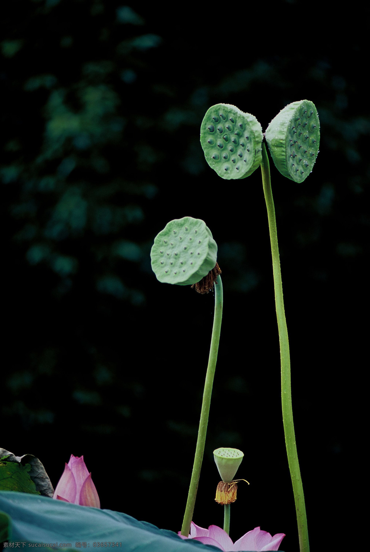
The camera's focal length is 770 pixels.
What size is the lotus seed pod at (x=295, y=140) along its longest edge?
3.8 in.
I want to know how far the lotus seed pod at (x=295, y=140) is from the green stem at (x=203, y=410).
14.2 in.
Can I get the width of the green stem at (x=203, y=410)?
0.3 in.
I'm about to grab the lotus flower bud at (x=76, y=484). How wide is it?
2.5 in.
